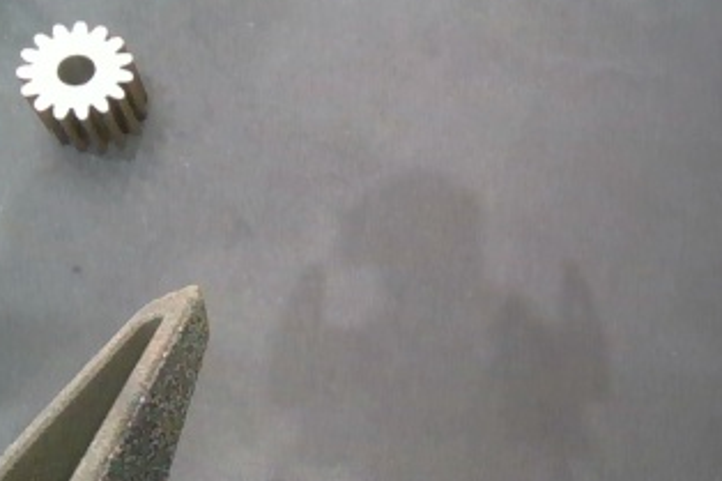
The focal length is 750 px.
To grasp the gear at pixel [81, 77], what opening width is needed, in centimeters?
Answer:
That'd be about 4.0cm.
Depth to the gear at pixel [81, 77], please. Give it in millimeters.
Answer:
Roughly 292mm.
